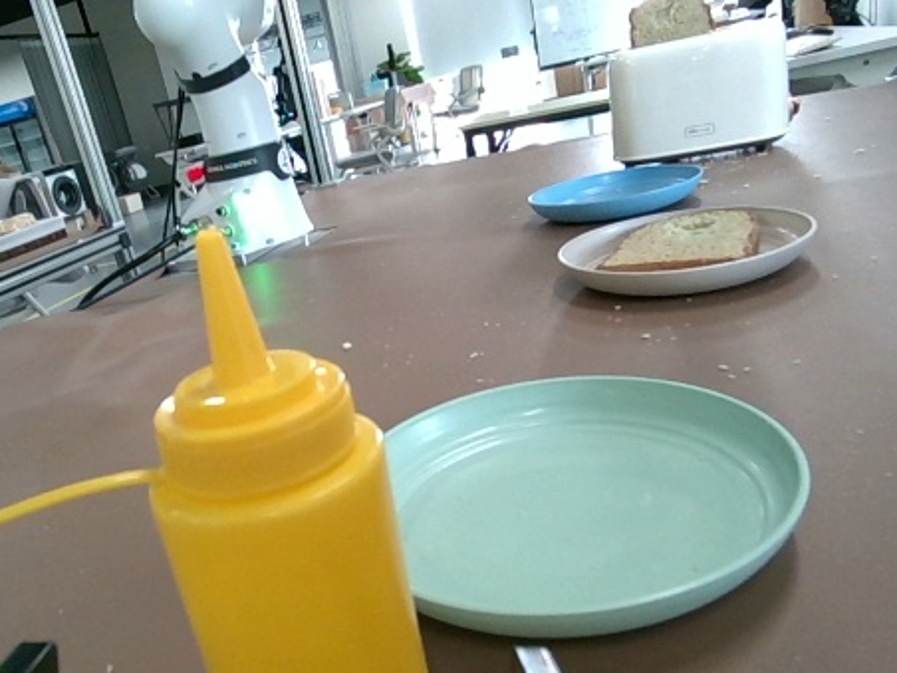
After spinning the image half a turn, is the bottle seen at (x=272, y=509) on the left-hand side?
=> no
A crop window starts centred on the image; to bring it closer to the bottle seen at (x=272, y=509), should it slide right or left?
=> left
